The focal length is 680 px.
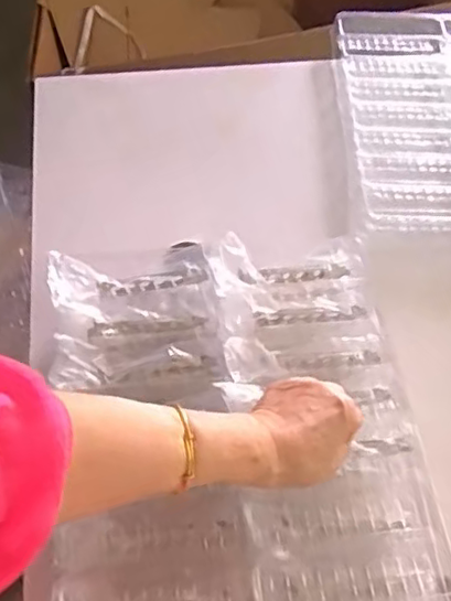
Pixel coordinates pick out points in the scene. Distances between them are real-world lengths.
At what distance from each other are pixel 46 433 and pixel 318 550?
31.9 centimetres

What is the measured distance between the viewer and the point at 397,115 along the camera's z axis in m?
0.990

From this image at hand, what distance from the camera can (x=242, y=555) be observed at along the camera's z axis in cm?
63.6

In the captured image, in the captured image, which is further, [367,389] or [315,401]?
[367,389]

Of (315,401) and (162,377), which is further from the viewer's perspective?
(162,377)

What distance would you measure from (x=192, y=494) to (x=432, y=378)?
313mm

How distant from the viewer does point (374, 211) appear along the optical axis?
0.894 m

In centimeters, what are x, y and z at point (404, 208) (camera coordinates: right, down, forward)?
(23.6, -12.3, 90.4)

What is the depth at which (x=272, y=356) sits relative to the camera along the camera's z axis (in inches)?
27.15

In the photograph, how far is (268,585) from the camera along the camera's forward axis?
1.984ft

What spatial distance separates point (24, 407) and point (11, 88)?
185.9cm

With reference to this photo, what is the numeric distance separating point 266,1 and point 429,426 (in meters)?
1.306

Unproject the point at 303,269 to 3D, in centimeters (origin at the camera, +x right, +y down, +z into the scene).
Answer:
(8.7, -3.6, 76.3)

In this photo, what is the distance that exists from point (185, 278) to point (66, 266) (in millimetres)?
128

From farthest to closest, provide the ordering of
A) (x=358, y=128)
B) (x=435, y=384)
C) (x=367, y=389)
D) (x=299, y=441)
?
(x=358, y=128), (x=435, y=384), (x=367, y=389), (x=299, y=441)

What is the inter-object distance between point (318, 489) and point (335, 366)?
125mm

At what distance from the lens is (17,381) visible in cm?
40.8

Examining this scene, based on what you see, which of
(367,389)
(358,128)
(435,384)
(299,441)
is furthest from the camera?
(358,128)

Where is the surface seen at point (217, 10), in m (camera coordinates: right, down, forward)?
(-0.021, -0.753, 1.716)

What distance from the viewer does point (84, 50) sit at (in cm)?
166.7

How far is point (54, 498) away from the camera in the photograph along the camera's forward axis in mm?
404

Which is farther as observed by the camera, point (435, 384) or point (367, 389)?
point (435, 384)

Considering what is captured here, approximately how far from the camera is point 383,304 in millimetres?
824
